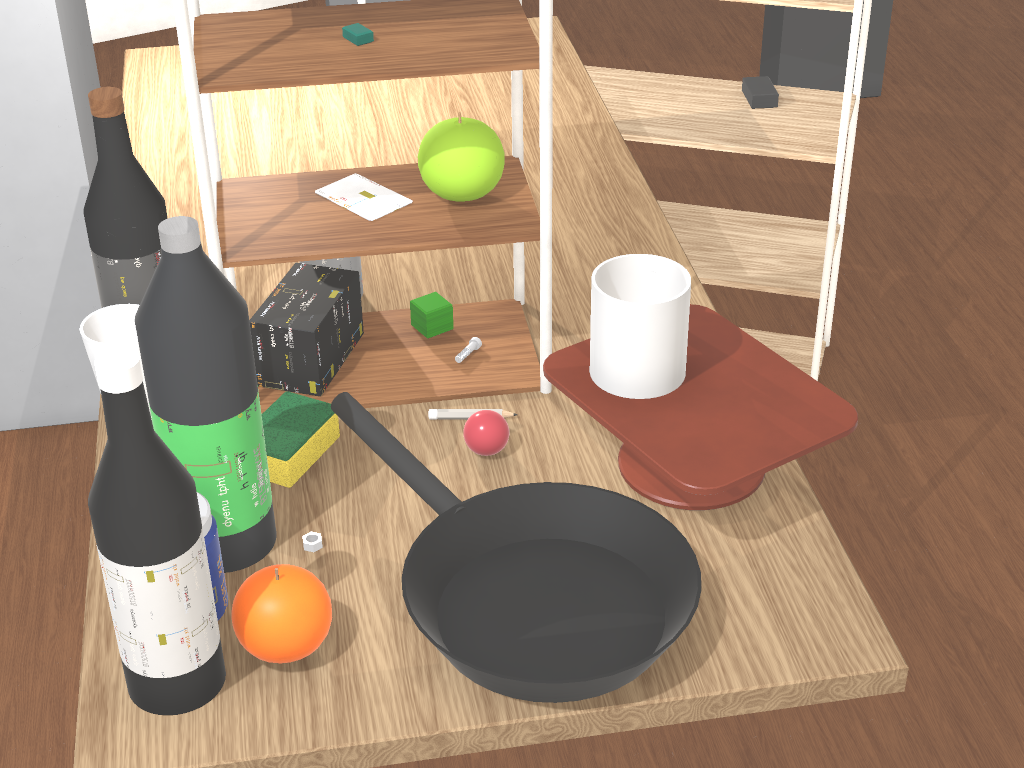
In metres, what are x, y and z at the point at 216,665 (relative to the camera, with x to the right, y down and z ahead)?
(-0.227, 0.216, 1.196)

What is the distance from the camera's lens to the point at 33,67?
8.092ft

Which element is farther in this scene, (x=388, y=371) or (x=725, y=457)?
(x=388, y=371)

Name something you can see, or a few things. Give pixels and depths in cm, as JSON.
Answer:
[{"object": "cube", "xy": [431, 314], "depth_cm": 159.5}, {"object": "pan", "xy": [540, 579], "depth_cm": 130.6}]

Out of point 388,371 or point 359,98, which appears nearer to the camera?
point 388,371

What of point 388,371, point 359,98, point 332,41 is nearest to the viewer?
point 332,41

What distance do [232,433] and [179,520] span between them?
0.531ft

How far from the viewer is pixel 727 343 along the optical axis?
144.8cm

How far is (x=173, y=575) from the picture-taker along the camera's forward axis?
111.8 cm

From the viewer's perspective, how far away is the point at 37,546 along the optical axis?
257.2 centimetres

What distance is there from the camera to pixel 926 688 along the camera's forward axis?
228.4cm

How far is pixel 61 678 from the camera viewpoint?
7.619 feet

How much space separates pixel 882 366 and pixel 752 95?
0.62m

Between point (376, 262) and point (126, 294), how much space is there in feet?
1.14

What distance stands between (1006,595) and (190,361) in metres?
1.65

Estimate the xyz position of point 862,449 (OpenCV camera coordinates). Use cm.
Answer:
(62.1, 11.6, 276.2)

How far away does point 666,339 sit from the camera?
1.35 m

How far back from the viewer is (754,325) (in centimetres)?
310.1
